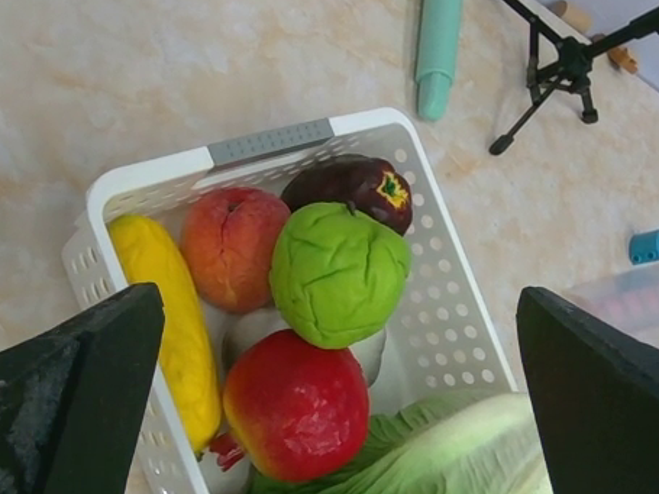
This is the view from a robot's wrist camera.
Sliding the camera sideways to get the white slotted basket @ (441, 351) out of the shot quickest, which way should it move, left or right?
left
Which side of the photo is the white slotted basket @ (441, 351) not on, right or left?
left
